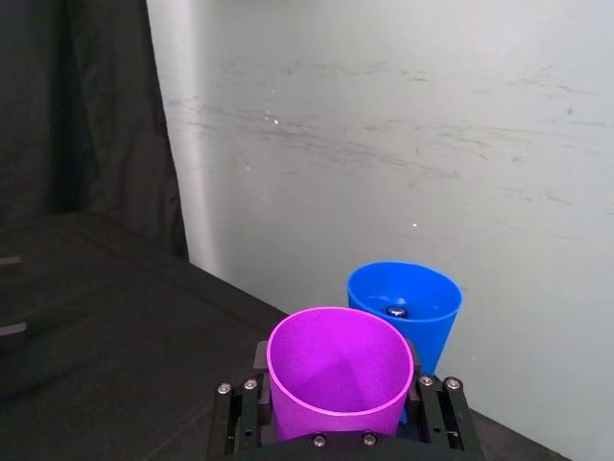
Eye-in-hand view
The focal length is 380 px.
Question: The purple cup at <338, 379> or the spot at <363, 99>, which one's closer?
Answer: the purple cup at <338, 379>

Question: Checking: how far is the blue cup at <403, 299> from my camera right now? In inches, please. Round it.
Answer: approximately 10 in

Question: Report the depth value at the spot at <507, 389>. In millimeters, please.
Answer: approximately 642 mm

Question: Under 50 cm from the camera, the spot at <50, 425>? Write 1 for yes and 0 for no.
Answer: 1

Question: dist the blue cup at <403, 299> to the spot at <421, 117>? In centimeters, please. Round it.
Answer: approximately 43 cm

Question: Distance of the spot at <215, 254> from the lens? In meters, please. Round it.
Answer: approximately 1.04 m

